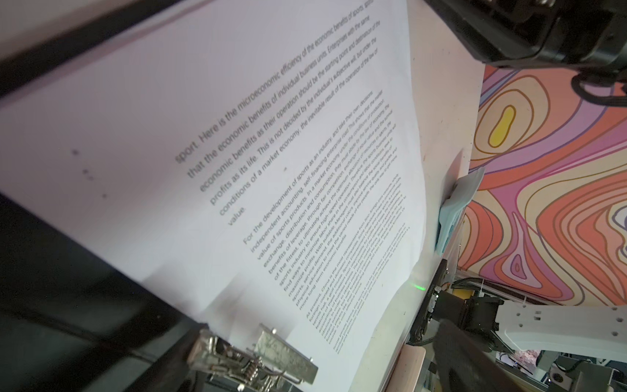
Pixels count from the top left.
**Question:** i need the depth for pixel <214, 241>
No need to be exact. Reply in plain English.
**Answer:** Somewhere near 10 centimeters.

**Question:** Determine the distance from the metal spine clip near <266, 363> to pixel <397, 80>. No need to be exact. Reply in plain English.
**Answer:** Somewhere around 21 centimeters.

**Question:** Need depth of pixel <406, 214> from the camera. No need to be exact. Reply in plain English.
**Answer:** That's 29 centimeters.

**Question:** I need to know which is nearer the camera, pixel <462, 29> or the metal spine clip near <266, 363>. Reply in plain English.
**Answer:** Closer: the metal spine clip near <266, 363>

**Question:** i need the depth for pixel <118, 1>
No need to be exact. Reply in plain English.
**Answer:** Looks like 7 centimeters.

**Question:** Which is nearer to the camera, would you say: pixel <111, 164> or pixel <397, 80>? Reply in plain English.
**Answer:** Pixel <111, 164> is nearer the lens.

